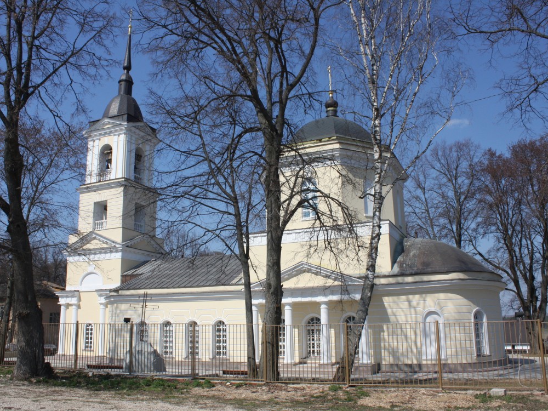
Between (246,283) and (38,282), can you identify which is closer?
(246,283)

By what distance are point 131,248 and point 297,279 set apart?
488 inches

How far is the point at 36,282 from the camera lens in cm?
3521

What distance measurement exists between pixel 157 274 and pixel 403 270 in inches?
540

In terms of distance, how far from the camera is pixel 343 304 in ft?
66.0

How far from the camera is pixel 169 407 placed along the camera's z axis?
8780mm

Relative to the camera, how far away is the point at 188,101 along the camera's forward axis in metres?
12.9

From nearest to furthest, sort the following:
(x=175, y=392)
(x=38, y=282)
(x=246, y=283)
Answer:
(x=175, y=392), (x=246, y=283), (x=38, y=282)

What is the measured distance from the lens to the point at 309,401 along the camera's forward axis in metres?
9.87

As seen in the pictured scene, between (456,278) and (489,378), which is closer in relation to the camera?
(489,378)

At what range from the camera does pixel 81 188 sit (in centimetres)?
3029

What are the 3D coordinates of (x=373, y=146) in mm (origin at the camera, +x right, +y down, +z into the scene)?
(2976, -1764, 14716)

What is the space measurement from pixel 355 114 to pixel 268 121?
302cm

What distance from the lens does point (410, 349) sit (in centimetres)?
1877

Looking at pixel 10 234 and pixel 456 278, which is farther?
pixel 456 278

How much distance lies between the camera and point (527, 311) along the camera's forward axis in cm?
2881

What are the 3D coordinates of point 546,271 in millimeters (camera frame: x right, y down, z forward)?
(15792, 3832, 28636)

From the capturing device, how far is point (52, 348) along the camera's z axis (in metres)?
20.3

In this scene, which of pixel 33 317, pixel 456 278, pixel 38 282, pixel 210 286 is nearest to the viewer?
pixel 33 317

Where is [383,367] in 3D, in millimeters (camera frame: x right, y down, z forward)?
(4145, 6161, 18650)

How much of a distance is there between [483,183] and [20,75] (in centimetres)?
2579

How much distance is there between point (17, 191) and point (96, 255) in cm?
1616

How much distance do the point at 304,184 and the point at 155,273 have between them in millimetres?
15900
